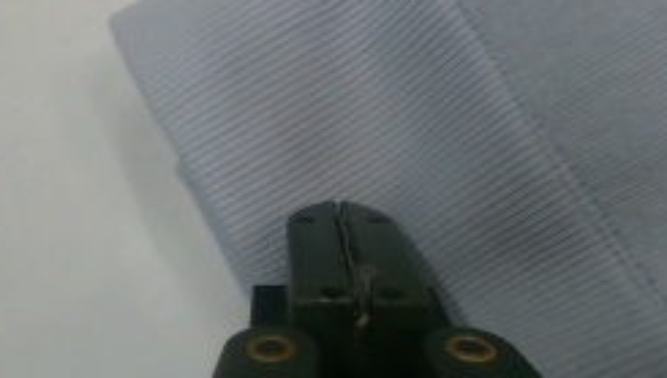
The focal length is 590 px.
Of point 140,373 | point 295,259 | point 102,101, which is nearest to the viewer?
point 295,259

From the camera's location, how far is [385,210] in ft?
0.328

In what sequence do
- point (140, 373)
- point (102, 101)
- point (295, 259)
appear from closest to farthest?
point (295, 259), point (140, 373), point (102, 101)

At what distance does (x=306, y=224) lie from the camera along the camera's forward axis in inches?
3.75

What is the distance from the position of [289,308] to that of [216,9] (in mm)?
75

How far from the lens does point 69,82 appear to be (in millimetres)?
140

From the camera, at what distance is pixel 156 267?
0.398 ft

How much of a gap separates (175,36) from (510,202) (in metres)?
0.077

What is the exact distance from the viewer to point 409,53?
0.403 ft

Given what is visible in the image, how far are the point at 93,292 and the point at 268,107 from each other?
0.053m

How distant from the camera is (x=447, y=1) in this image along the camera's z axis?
0.399ft

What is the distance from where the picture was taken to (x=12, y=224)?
0.126 meters

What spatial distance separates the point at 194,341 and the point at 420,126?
6.2 centimetres

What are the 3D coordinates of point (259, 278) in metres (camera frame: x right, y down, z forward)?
(-0.013, 0.016, 0.105)

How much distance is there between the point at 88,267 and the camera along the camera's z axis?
0.122m

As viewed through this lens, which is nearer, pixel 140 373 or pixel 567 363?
pixel 567 363

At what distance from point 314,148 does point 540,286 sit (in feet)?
0.154

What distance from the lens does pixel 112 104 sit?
0.137 m

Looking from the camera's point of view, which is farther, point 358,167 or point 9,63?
point 9,63

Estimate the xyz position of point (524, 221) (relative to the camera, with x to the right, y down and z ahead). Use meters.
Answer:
(0.035, 0.006, 0.113)

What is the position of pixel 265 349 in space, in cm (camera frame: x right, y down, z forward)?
(-0.9, 2.0, 7.4)

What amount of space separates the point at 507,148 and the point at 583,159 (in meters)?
0.015
